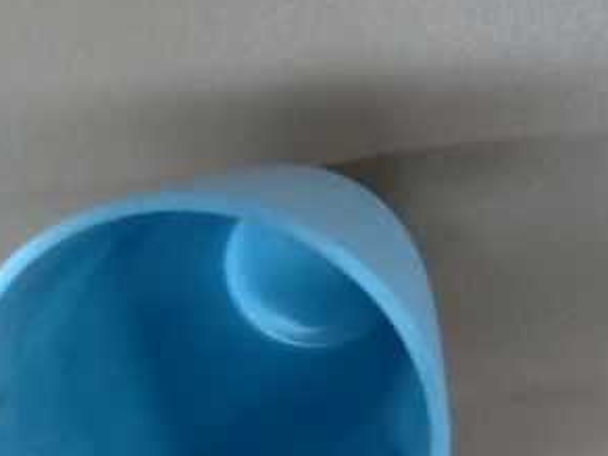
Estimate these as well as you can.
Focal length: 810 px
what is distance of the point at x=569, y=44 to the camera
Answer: 0.209m
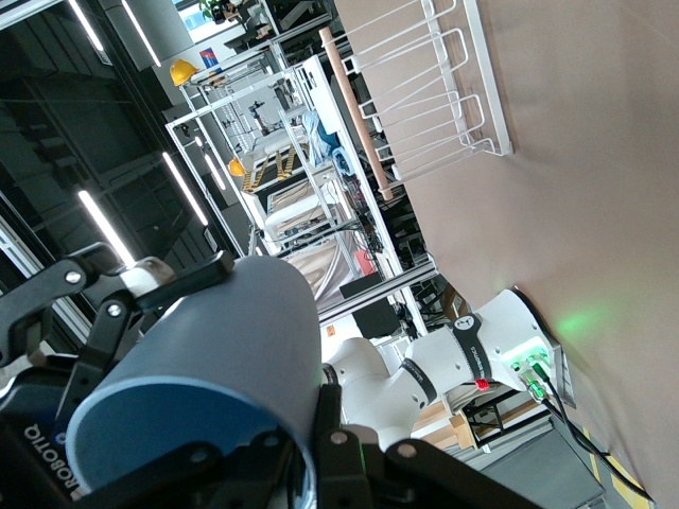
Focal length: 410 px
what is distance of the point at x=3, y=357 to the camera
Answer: 0.215m
